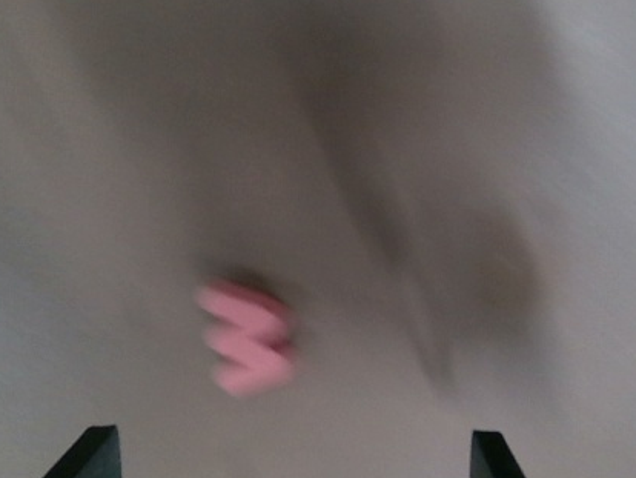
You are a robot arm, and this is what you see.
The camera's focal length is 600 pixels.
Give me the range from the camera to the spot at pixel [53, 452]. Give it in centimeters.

23.0

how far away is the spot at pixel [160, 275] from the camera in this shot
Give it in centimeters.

19.4

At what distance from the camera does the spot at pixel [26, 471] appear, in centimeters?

23.5

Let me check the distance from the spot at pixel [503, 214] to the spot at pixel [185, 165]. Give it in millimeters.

94

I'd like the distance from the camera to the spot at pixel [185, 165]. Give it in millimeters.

180

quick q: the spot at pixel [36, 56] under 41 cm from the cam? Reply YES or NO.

YES

